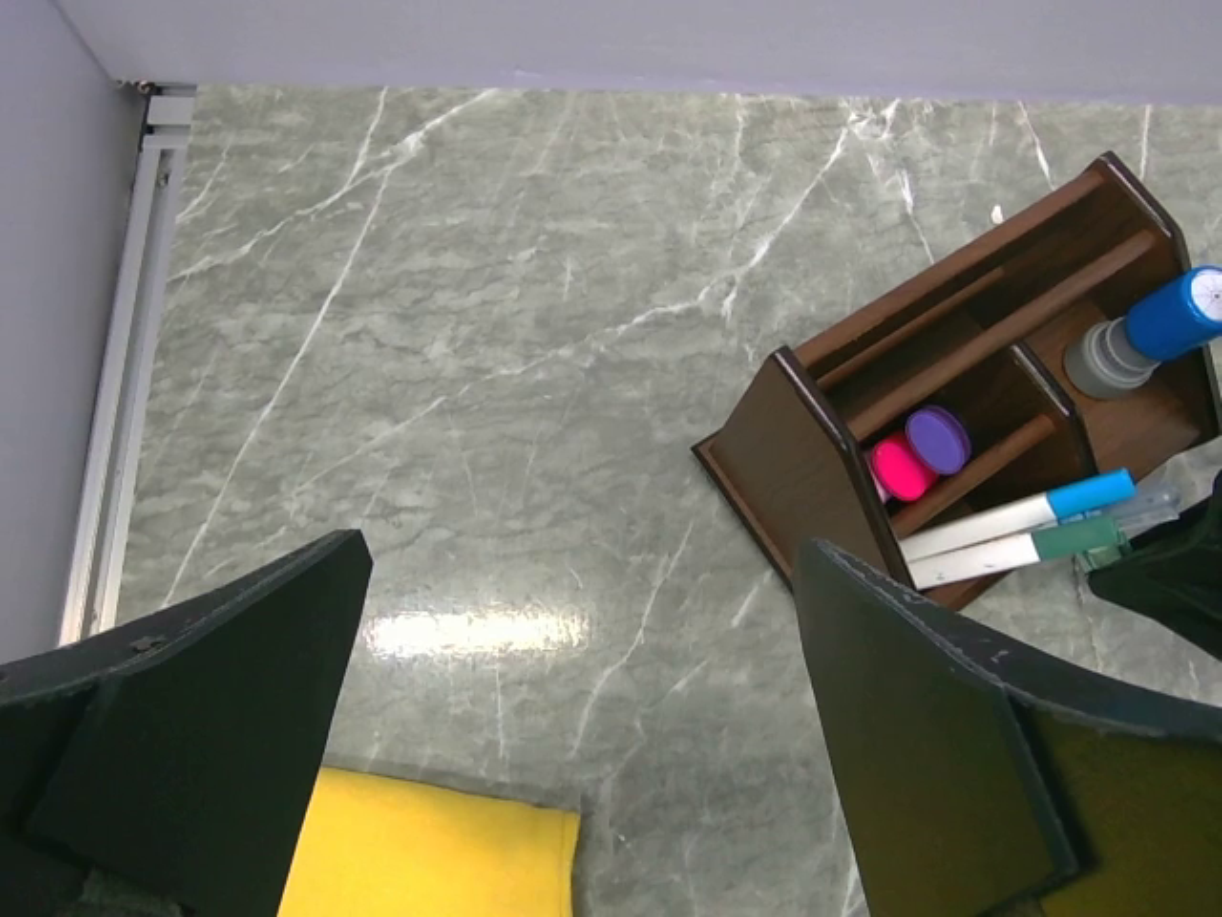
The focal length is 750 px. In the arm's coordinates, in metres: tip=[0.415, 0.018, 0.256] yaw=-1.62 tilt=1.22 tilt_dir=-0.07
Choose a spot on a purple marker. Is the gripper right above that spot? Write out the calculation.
Purple marker: pixel (936, 434)
Where the gripper would land: (564, 656)
Error right in the image ~ 0.131 m
Error up in the image ~ 0.069 m
Image right, in the arm's axes = (cos(yaw), sin(yaw)) = (cos(-1.62), sin(-1.62)) = (-0.049, -0.999)
Image up, in the arm's axes = (-sin(yaw), cos(yaw)) = (0.999, -0.049)
Move = error right * image right + error up * image up = 0.131 * (-0.049, -0.999) + 0.069 * (0.999, -0.049) = (0.063, -0.134) m
New position = tip + move = (0.415, 0.018) + (0.063, -0.134) = (0.478, -0.116) m
Distance to move = sqrt(0.063**2 + (-0.134)**2) = 0.148 m
Lined up (within 0.02 m)? 0.148 >= 0.02, so no
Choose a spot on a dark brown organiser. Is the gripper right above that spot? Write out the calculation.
Dark brown organiser: pixel (1028, 419)
Where the gripper would land: (564, 656)
Error right in the image ~ 0.197 m
Error up in the image ~ 0.095 m
Image right, in the arm's axes = (cos(yaw), sin(yaw)) = (cos(-1.62), sin(-1.62)) = (-0.049, -0.999)
Image up, in the arm's axes = (-sin(yaw), cos(yaw)) = (0.999, -0.049)
Move = error right * image right + error up * image up = 0.197 * (-0.049, -0.999) + 0.095 * (0.999, -0.049) = (0.085, -0.201) m
New position = tip + move = (0.415, 0.018) + (0.085, -0.201) = (0.500, -0.183) m
Distance to move = sqrt(0.085**2 + (-0.201)**2) = 0.218 m
Lined up (within 0.02 m)? 0.218 >= 0.02, so no
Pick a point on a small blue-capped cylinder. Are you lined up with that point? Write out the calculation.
Small blue-capped cylinder: pixel (1177, 319)
Where the gripper would land: (564, 656)
Error right in the image ~ 0.231 m
Error up in the image ~ 0.117 m
Image right, in the arm's axes = (cos(yaw), sin(yaw)) = (cos(-1.62), sin(-1.62)) = (-0.049, -0.999)
Image up, in the arm's axes = (-sin(yaw), cos(yaw)) = (0.999, -0.049)
Move = error right * image right + error up * image up = 0.231 * (-0.049, -0.999) + 0.117 * (0.999, -0.049) = (0.106, -0.237) m
New position = tip + move = (0.415, 0.018) + (0.106, -0.237) = (0.521, -0.219) m
Distance to move = sqrt(0.106**2 + (-0.237)**2) = 0.260 m
Lined up (within 0.02 m)? 0.260 >= 0.02, so no
